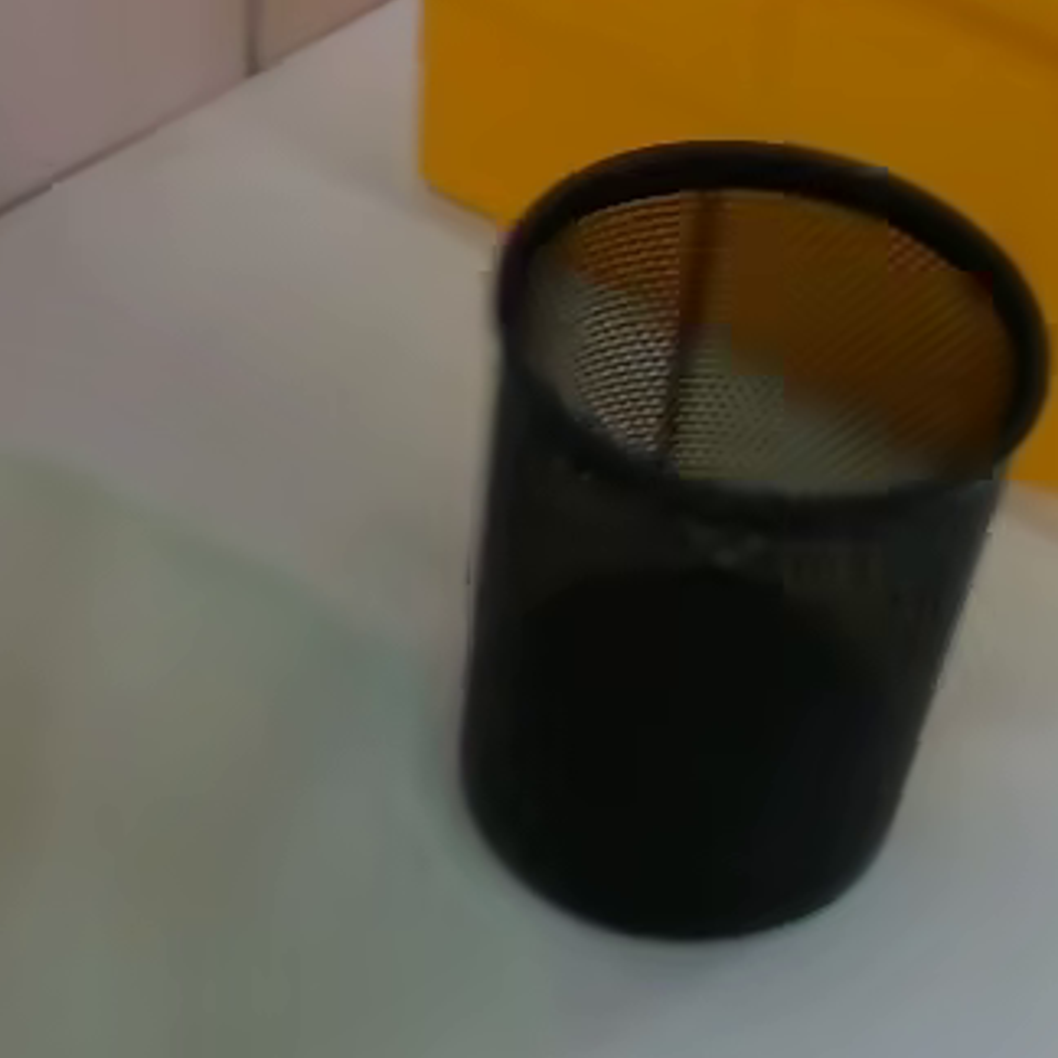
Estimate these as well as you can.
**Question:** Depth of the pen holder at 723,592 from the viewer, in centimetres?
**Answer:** around 27.8 cm

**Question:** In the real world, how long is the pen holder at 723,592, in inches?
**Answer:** around 5.1 in

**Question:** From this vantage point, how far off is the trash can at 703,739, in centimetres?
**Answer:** around 29.9 cm

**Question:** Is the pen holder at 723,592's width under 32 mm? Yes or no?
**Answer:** no

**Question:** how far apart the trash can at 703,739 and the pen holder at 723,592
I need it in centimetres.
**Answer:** around 3.2 cm

